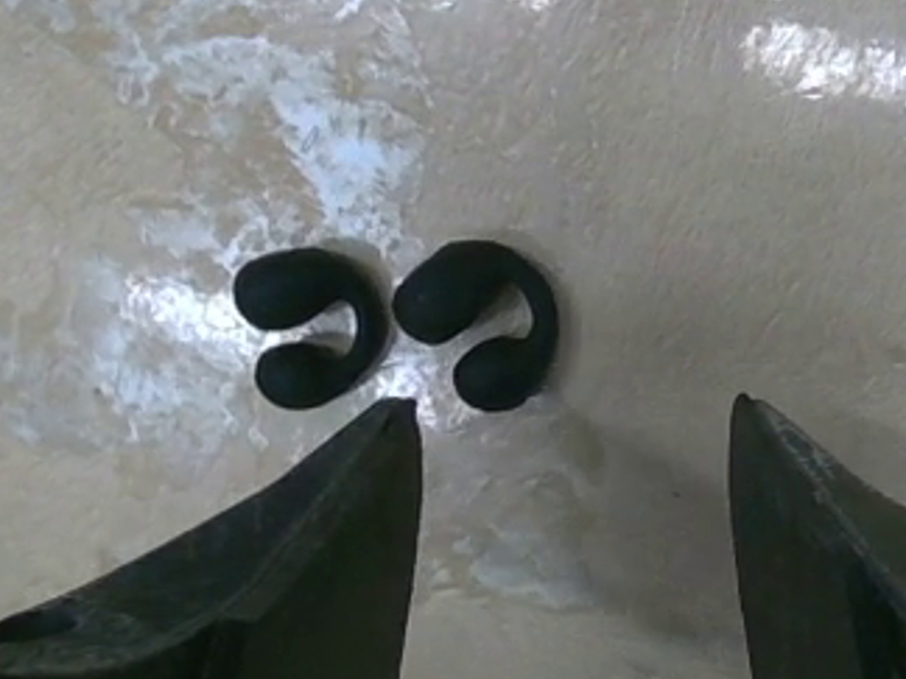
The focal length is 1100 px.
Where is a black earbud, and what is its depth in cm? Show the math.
Pixel: (437, 303)
Opposite edges: (432, 255), (542, 382)
Size in pixels = sqrt((542 - 432)**2 + (382 - 255)**2) = 168 px
Real size ~ 2.7 cm
Distance = focal length * real size / size in pixels = 1100 * 2.7 / 168 = 17.7 cm
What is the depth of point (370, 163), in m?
0.18
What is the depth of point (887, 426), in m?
0.17
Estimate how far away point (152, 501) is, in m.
0.20
